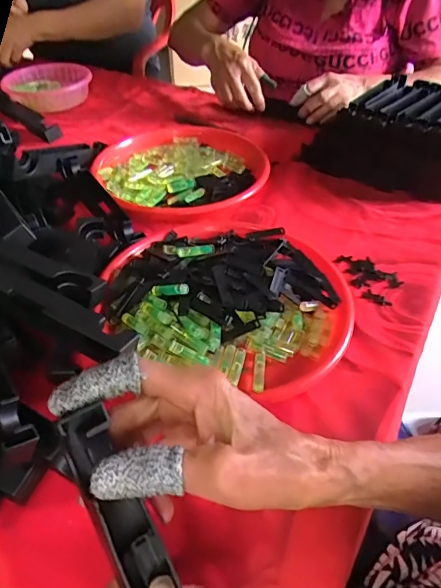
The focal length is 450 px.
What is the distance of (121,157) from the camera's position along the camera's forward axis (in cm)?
66.4

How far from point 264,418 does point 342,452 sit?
0.05 meters

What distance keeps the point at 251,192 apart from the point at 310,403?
0.32 metres

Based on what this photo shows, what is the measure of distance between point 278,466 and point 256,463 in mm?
12

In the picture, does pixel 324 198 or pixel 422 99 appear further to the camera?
pixel 422 99

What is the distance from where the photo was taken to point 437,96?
2.368ft

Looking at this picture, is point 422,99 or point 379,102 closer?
point 422,99

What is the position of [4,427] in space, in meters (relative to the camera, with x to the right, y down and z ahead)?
(-0.155, 0.095, 0.324)

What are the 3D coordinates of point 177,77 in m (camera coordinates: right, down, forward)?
(-0.183, -0.932, 1.918)

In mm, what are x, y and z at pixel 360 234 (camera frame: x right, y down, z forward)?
(177, -75, 573)

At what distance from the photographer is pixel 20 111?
2.619 ft

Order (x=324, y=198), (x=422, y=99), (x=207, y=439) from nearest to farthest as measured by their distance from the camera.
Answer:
(x=207, y=439) < (x=324, y=198) < (x=422, y=99)

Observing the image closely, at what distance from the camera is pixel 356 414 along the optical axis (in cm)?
39.4

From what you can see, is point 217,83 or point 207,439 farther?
point 217,83

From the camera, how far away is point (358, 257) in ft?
1.77

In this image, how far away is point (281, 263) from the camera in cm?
49.1

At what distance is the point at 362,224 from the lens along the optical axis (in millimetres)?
586

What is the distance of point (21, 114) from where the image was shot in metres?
0.79

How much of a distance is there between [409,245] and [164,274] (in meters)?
0.32

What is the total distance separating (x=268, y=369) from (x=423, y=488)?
0.549 ft

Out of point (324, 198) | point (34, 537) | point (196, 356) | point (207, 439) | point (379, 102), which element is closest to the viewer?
point (207, 439)

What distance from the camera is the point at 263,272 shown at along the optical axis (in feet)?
1.52

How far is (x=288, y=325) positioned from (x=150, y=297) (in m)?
0.14
